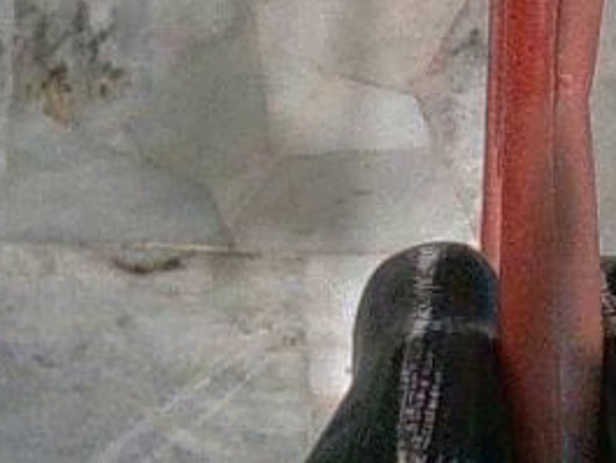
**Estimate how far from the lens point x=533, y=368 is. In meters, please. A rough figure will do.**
0.07 meters

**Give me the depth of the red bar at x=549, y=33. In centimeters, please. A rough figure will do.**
8 centimeters

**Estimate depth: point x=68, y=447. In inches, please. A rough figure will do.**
36 inches

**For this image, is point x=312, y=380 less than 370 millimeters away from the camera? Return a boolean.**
false

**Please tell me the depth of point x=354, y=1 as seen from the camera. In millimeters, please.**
1082 millimeters

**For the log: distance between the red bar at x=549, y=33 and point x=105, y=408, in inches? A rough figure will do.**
35 inches

